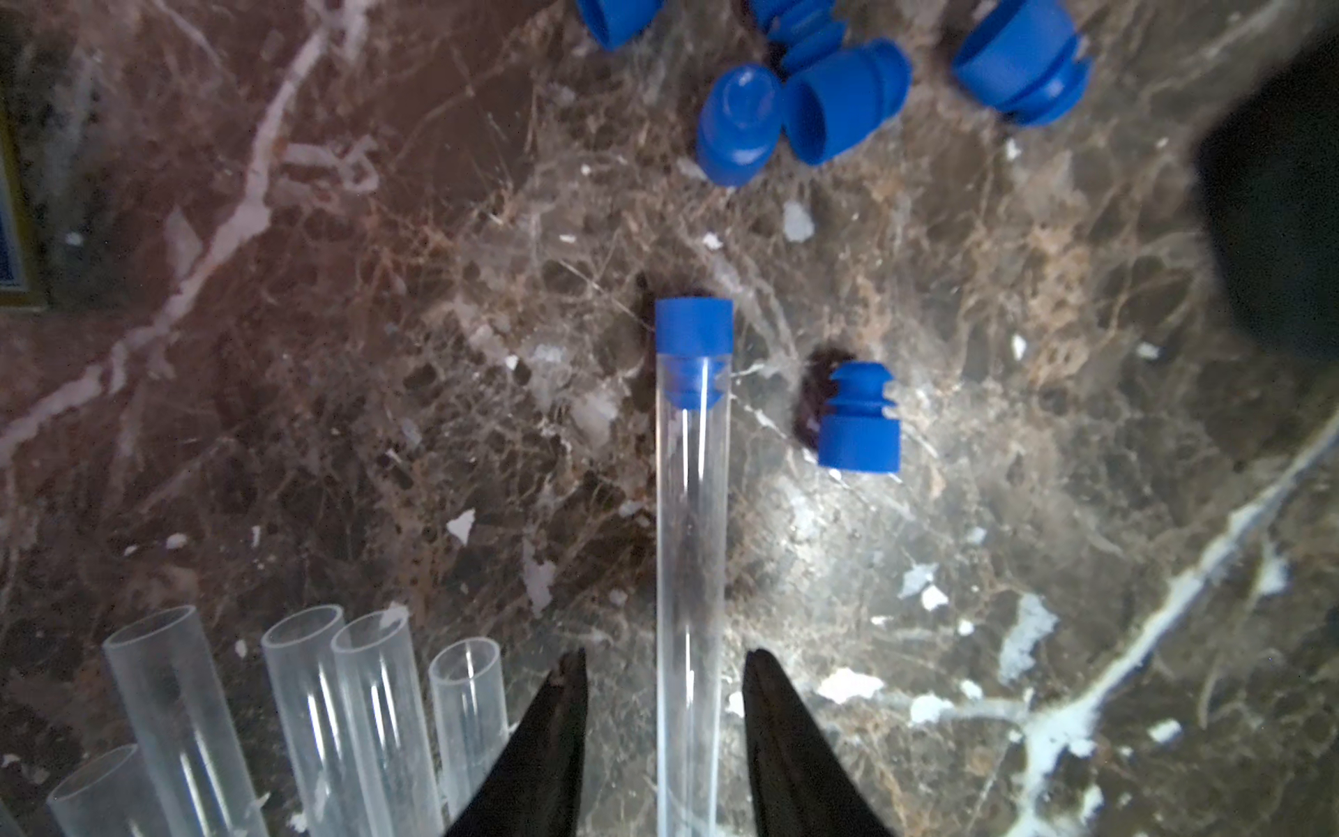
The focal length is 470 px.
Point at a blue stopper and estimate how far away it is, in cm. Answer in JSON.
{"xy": [858, 437], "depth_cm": 9.0}
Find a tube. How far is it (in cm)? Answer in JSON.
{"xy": [155, 652], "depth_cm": 11.1}
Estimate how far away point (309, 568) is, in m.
0.114
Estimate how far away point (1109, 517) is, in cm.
10.6
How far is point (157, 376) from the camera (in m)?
0.108
